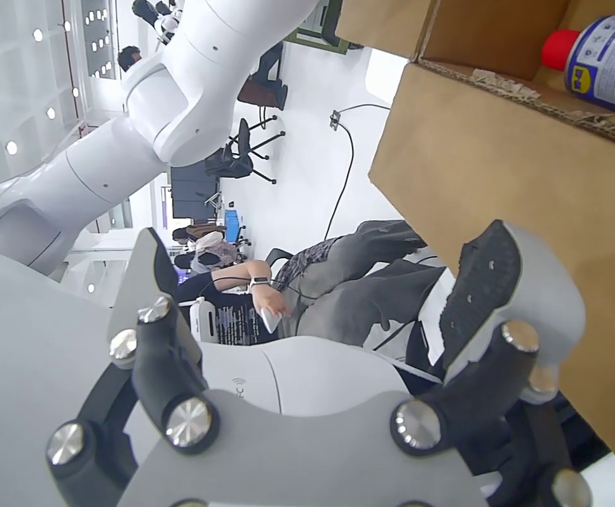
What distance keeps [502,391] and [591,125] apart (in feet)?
0.497

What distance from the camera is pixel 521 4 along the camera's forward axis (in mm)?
234

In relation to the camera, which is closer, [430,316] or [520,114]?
[520,114]

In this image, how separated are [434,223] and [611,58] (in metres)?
0.171

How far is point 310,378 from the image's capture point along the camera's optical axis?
35.2 cm

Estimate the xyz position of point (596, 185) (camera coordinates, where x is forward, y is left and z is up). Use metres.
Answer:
(0.132, -0.140, 0.032)

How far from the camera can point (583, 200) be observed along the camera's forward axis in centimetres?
13.9

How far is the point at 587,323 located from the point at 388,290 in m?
0.710

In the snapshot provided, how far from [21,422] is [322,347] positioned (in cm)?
28.6

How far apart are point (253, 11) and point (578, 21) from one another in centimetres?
30.0

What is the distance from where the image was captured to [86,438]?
68 millimetres

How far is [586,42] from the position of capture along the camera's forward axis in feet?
0.612

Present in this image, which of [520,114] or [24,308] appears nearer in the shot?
[520,114]

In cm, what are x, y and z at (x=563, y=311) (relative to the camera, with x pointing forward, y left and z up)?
(6.9, -6.0, -1.4)

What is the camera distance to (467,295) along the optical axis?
0.089m

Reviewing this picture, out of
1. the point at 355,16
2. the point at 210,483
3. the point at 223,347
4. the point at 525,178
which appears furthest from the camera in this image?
the point at 223,347

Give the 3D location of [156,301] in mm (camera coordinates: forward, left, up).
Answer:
(89, 43, -14)

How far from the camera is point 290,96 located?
294.9cm

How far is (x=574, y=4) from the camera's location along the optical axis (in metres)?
0.231

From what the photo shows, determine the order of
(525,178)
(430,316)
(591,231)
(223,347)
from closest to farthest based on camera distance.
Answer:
(591,231), (525,178), (223,347), (430,316)

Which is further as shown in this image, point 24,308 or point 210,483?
point 24,308

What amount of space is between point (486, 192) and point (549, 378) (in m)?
0.151

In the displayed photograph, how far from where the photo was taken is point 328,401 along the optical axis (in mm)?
336
